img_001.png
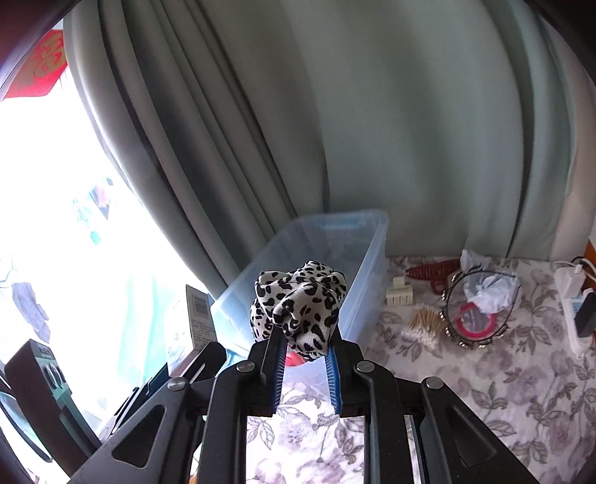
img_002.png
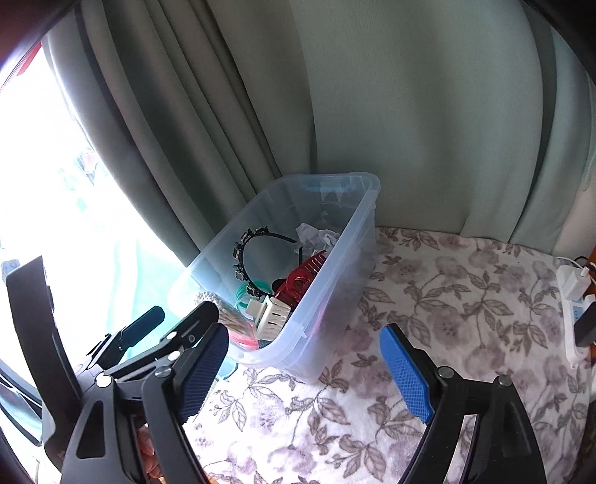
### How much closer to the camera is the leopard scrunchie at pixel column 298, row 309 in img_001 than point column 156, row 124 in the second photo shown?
0.142 metres

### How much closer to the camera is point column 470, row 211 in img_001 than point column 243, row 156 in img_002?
0.086 metres

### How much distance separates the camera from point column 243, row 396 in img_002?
About 0.294 metres

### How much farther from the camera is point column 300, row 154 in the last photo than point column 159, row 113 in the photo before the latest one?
0.121 metres

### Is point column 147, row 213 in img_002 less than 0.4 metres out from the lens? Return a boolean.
True

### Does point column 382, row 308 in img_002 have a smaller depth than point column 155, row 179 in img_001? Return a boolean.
False

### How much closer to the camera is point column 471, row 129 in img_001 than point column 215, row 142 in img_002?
0.121 metres

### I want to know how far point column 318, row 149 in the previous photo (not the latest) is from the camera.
About 0.353 metres

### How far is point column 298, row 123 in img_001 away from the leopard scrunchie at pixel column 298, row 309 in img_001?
About 0.330 metres

